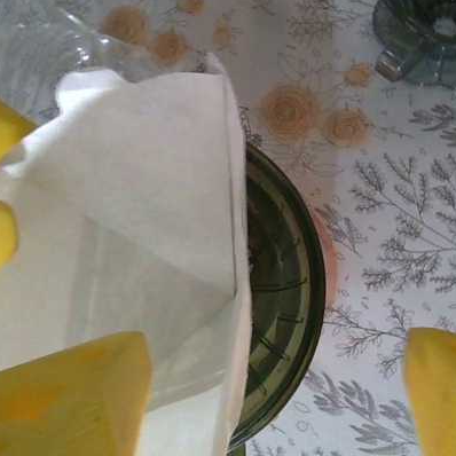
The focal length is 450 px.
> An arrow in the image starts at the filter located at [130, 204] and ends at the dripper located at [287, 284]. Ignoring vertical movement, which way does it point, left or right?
Right.
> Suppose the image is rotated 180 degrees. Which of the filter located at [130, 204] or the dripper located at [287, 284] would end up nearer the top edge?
The dripper.
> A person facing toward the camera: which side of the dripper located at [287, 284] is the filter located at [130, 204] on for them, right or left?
Right.
